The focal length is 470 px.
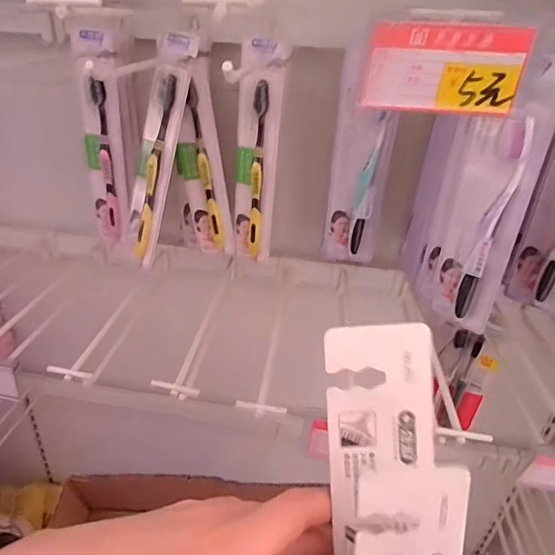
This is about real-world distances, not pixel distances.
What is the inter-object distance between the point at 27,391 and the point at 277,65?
693 millimetres

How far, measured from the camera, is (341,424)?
0.203m

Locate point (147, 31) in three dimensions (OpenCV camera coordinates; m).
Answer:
(-0.142, -0.267, 0.514)

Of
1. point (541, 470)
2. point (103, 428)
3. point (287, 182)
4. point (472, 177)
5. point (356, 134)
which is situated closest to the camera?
point (541, 470)

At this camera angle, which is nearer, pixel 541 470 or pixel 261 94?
pixel 541 470

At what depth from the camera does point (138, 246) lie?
1.634ft

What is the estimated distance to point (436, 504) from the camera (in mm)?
185

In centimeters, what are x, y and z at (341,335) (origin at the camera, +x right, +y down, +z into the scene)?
(2.5, 2.4, 19.8)

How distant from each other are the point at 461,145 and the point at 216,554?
15.00 inches

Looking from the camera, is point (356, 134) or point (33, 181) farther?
point (33, 181)

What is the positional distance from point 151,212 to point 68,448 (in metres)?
0.805

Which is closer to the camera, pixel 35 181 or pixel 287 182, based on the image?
pixel 287 182

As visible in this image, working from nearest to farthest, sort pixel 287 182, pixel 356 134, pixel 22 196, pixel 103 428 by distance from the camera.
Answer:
1. pixel 356 134
2. pixel 287 182
3. pixel 22 196
4. pixel 103 428

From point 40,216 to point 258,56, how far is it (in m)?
0.529

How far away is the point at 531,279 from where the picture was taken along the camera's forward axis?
0.521 meters

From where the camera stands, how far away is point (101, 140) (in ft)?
1.633

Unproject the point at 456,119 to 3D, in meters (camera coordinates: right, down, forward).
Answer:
(0.150, -0.134, 0.430)

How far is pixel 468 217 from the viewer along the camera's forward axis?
0.434 m

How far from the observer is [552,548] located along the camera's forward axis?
66.3cm

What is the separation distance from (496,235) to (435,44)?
0.229m

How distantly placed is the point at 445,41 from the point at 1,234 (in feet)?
2.359

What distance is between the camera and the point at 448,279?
1.565ft

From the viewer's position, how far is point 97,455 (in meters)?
1.082
